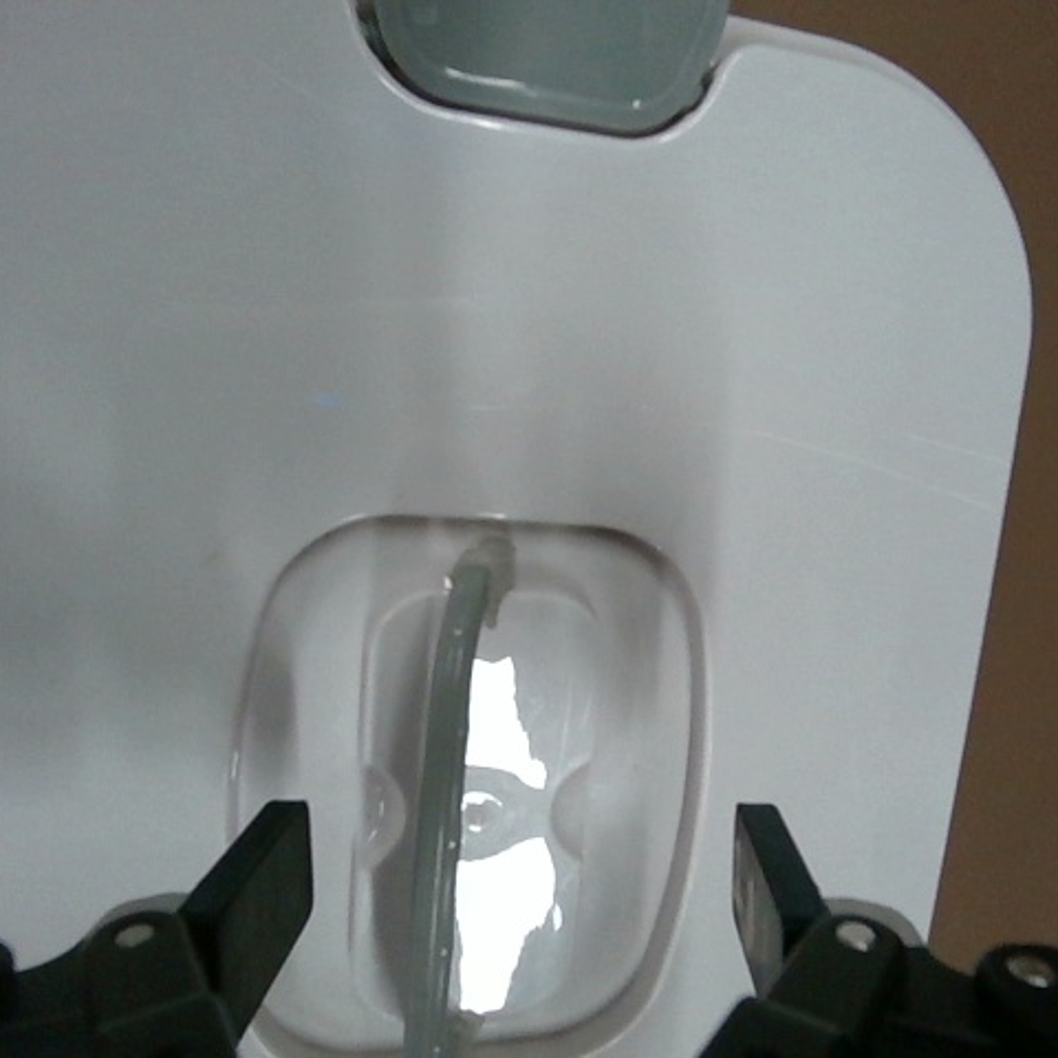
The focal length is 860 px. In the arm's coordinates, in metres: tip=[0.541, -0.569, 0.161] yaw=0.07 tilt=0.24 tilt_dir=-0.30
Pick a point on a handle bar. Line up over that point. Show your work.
Handle bar: at (455, 750)
Where the gripper would land: (492, 766)
Error right in the picture ≈ -0.009 m
Error up in the picture ≈ 0.007 m
Picture right, in the arm's axes = (cos(yaw), sin(yaw)) = (cos(0.07), sin(0.07)) = (0.998, 0.070)
Picture up, in the arm's axes = (-sin(yaw), cos(yaw)) = (-0.070, 0.998)
Move = error right * picture right + error up * picture up = -0.009 * (0.998, 0.070) + 0.007 * (-0.070, 0.998) = (-0.009, 0.006) m
New position = tip + move = (0.541, -0.569) + (-0.009, 0.006) = (0.532, -0.563) m
Length of the move = sqrt((-0.009)^2 + 0.006^2) = 0.011 m
Lined up already (within 0.02 m)? 0.011 < 0.02, so yes
